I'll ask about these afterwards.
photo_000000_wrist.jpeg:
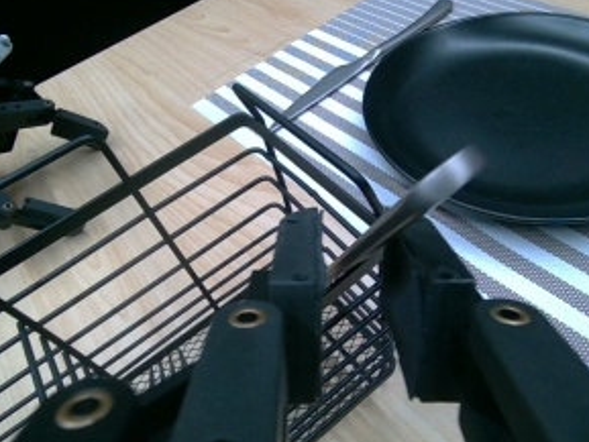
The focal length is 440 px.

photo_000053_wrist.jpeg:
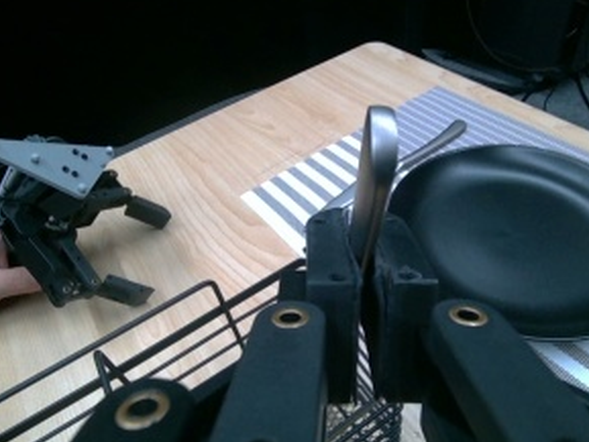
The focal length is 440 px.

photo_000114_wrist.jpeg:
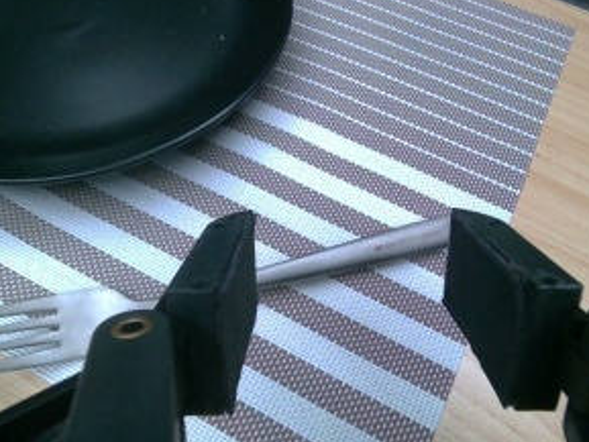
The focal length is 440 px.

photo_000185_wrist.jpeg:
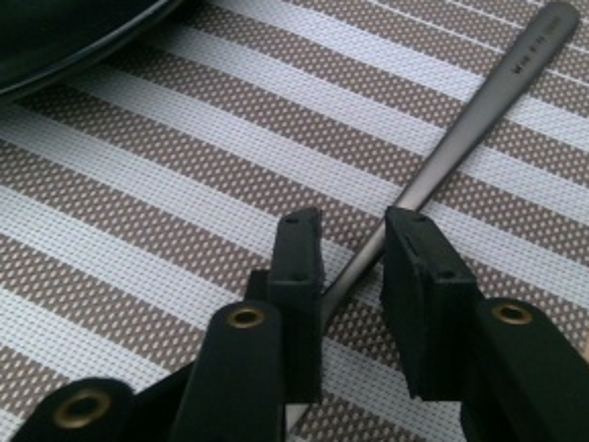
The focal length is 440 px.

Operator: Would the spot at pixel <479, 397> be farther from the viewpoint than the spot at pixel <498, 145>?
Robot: No.
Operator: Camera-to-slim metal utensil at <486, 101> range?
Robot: 12.5 centimeters.
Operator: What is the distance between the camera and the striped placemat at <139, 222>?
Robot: 11.8 centimeters.
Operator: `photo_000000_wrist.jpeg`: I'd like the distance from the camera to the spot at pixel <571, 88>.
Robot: 30.8 centimeters.
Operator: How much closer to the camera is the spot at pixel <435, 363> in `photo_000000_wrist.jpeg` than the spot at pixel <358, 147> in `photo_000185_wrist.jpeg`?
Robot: 5.0 centimeters.
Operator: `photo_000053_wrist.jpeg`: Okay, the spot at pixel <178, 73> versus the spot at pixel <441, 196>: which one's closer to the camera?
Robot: The spot at pixel <441, 196>.
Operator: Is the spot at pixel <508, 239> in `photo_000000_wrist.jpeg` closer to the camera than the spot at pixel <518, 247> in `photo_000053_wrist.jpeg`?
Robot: Yes.
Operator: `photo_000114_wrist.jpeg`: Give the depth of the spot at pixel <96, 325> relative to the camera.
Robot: 16.8 centimeters.
